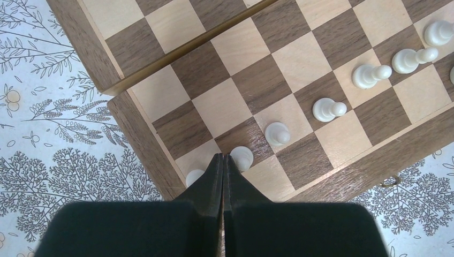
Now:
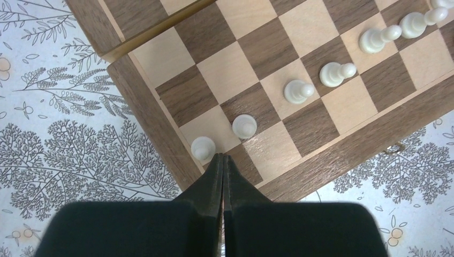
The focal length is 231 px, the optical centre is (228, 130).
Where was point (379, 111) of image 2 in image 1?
[373, 144]
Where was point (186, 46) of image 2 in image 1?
[182, 82]
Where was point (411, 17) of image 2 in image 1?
[404, 54]
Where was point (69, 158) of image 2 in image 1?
[72, 184]
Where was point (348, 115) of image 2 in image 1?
[341, 149]
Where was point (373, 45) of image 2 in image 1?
[365, 82]
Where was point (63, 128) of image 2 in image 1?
[67, 156]
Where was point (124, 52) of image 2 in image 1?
[123, 88]
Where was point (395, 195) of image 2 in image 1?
[394, 225]
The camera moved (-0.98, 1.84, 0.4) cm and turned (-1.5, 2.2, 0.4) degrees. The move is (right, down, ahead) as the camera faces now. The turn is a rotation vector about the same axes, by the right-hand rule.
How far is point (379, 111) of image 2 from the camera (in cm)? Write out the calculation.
Same point in image 1: (373, 144)
Lens distortion: small
Without the rotation = (373, 144) rotated by (1.5, -2.2, -0.4) degrees = (361, 137)
Disparity in y = 137 - 111 = 26 px
Pixels from centre = 137 - 130 = 7 px
Depth = (focal length · move down - pixels from centre · move ahead) / disparity = (231 · 1.84 - 7 · 0.4) / 26 = (425.04 - 2.8) / 26 = 422.24 / 26 = 16.2 cm
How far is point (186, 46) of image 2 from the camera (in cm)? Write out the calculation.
Same point in image 1: (182, 82)
Lens distortion: small
Without the rotation = (182, 82) rotated by (1.5, -2.2, -0.4) degrees = (172, 76)
Disparity in y = 76 - 46 = 30 px
Pixels from centre = 76 - 130 = -54 px
Depth = (focal length · move down - pixels from centre · move ahead) / disparity = (231 · 1.84 - (-54) · 0.4) / 30 = (425.04 - (-21.6)) / 30 = 446.64 / 30 = 14.9 cm
